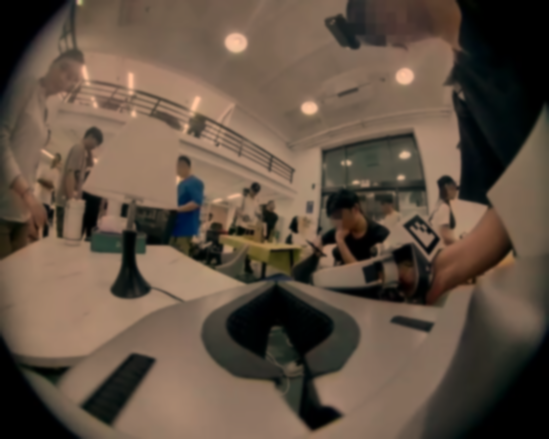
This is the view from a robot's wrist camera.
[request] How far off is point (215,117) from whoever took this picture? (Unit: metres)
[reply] 3.63 m
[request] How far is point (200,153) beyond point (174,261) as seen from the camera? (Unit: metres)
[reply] 2.25 m
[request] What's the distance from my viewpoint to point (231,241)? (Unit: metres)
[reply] 1.75 m
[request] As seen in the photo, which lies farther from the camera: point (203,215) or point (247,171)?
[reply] point (247,171)
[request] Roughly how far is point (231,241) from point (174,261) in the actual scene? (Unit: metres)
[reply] 1.33 m
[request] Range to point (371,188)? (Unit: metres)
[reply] 3.52 m
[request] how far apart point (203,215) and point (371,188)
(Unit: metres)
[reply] 4.93 m
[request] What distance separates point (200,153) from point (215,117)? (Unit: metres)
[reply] 2.19 m
